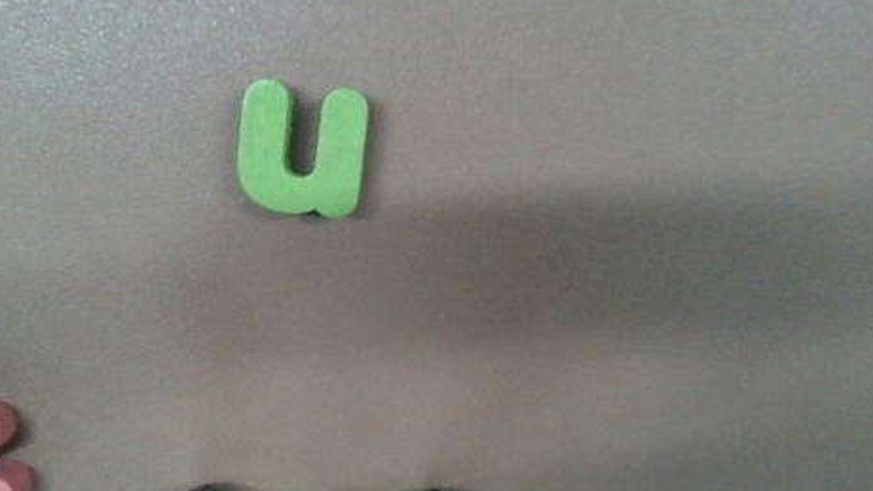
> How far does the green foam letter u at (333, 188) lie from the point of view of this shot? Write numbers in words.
fourteen centimetres
